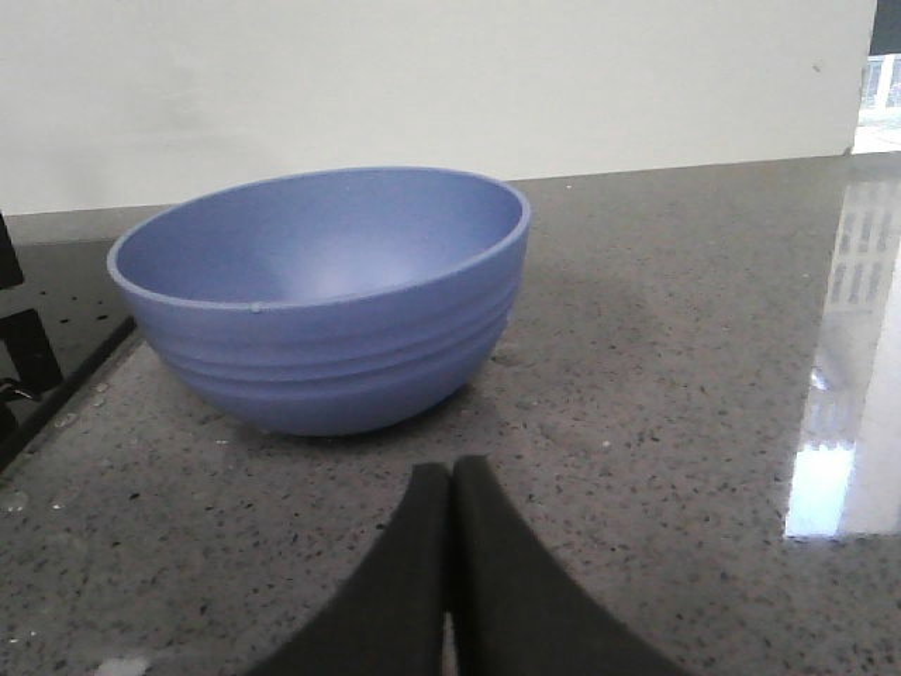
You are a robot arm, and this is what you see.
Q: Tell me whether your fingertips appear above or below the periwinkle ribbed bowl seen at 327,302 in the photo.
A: below
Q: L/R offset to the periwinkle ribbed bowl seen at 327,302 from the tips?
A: left: 35mm
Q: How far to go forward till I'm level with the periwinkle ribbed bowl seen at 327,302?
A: approx. 80mm
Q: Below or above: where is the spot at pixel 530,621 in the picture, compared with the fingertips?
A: below
